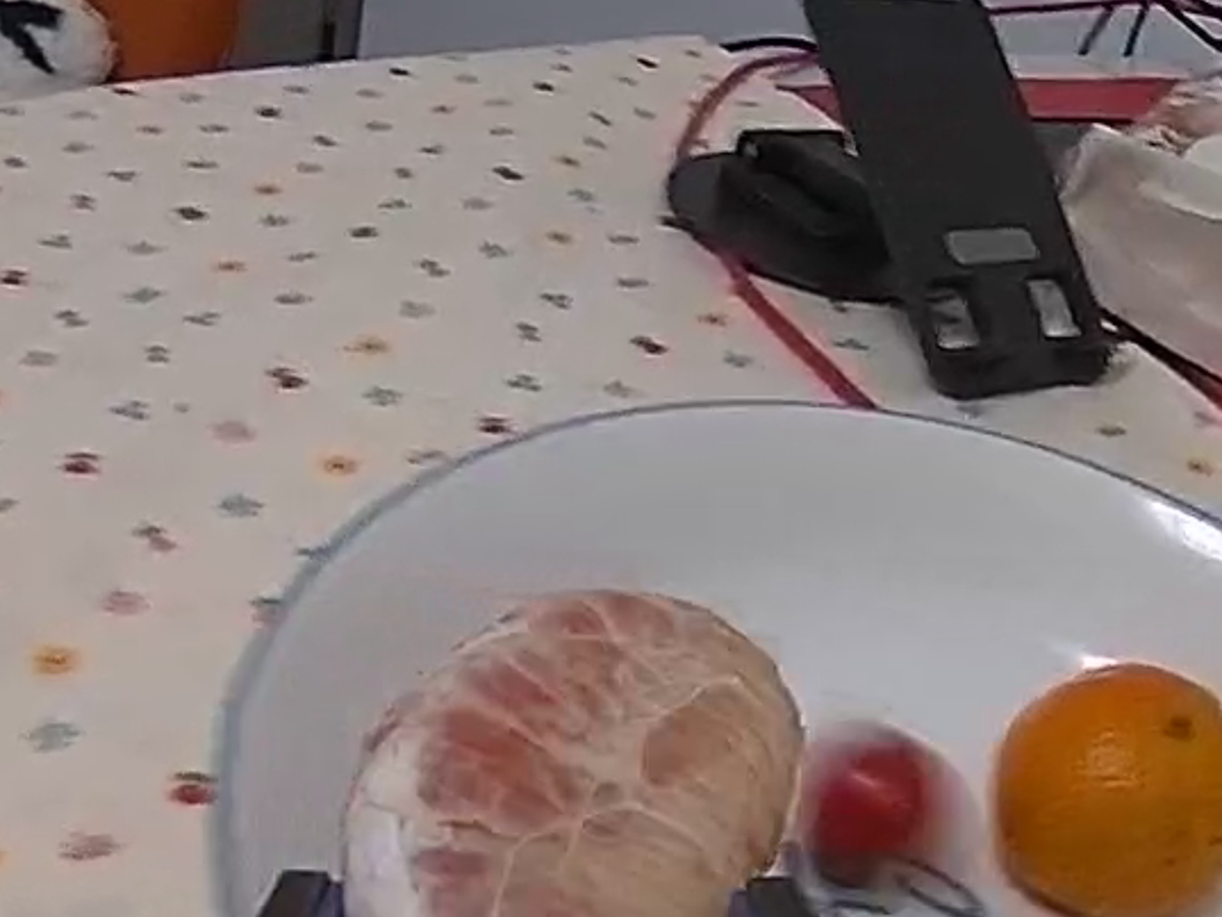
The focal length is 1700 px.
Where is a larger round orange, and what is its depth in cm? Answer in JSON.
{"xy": [1127, 786], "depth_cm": 23.8}
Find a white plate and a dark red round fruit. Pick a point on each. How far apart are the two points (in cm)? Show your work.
White plate: pixel (925, 569), depth ≈ 29.8 cm
Dark red round fruit: pixel (874, 786), depth ≈ 25.3 cm
Difference in the image plane ≈ 3.6 cm
Depth difference = 29.8 − 25.3 = 4.5 cm
Distance = √(difference in the image plane² + depth difference²) = √(3.6² + 4.5²) = 5.8 cm
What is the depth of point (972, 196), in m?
0.417
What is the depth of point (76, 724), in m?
0.267
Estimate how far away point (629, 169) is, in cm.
47.8
